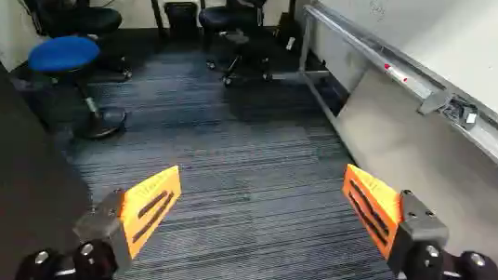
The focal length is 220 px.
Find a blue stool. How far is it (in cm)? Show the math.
Pixel: (61, 58)
Edge pixels: (55, 39), (104, 137)
Apparent size = √((104 − 55)² + (137 − 39)²) = 110 px
True size ≈ 59.8 cm
Distance = focal length × true size / apparent size = 220 × 59.8 / 110 = 119.6 cm
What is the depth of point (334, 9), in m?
1.35
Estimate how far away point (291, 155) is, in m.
1.37
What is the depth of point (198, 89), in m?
1.93
